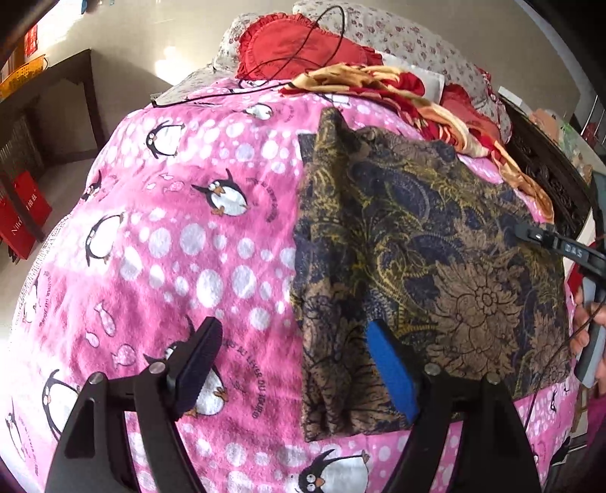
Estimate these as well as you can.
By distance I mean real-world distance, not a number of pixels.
The distance separating pixel (101, 255) and pixel (323, 322) is roughly 16.1 centimetres.
Out of pixel (223, 431) and pixel (101, 255), closest to the camera is pixel (223, 431).
In the comparison between pixel (340, 106) and pixel (361, 183), the closer to the camera is pixel (361, 183).
Pixel (328, 416) is at a depth of 10.5 centimetres.
Going straight from pixel (223, 431) to pixel (194, 392) covers 5.9 centimetres.
From where the picture was taken, pixel (194, 392) is about 7.0 centimetres away.
